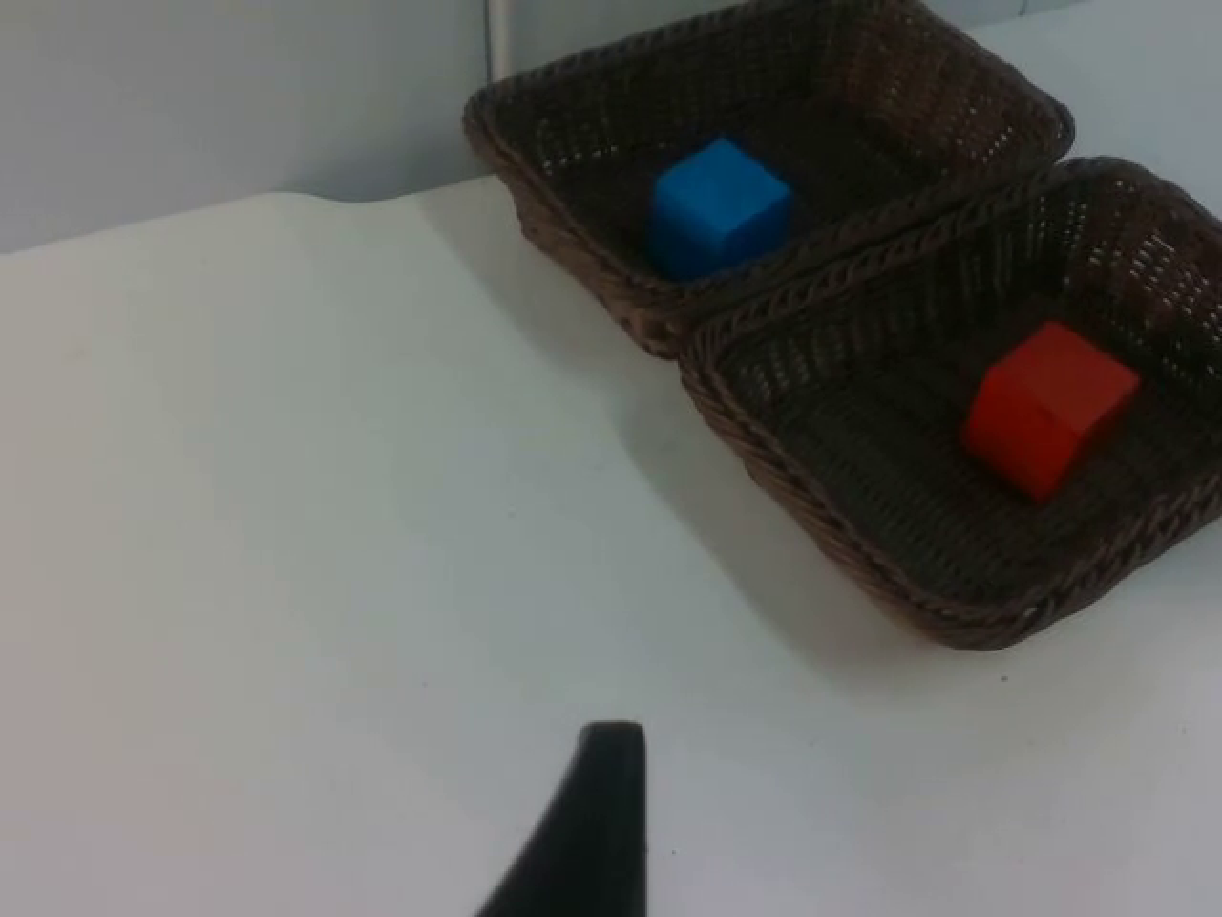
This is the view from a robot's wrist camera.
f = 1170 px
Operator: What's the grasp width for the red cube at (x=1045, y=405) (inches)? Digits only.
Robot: 2.7
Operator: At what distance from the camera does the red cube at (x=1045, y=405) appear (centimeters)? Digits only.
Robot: 50.2
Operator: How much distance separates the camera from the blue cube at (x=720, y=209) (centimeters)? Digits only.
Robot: 57.1
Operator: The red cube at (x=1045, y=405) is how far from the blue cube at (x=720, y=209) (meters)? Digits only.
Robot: 0.180
